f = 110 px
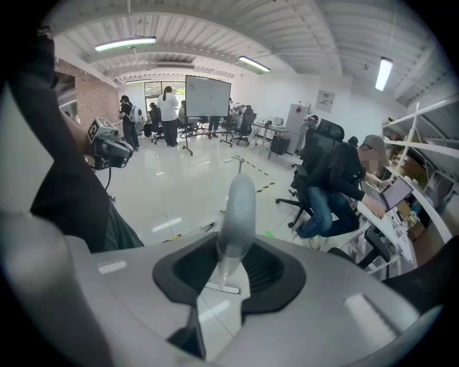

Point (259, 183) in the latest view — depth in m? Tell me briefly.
Somewhere near 1.82 meters.
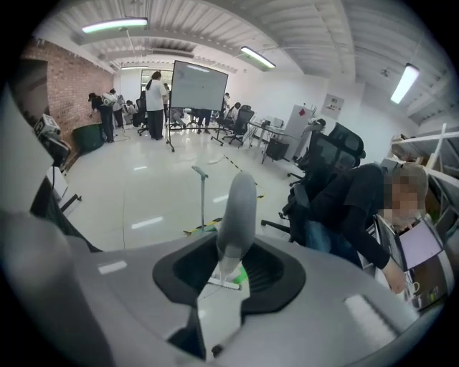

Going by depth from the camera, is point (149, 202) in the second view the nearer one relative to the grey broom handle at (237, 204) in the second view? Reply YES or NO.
NO
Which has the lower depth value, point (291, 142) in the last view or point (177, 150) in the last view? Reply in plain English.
Point (177, 150) in the last view, by the look of it.
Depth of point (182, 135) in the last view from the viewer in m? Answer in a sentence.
I'd estimate 3.05 meters.
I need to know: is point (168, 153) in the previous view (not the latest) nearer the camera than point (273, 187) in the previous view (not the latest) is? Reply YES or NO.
NO
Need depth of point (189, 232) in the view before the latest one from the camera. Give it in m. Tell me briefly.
1.02 meters.
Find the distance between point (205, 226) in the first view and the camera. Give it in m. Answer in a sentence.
The camera is 1.06 meters from point (205, 226) in the first view.
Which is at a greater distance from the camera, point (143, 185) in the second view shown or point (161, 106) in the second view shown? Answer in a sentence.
That would be point (161, 106) in the second view shown.
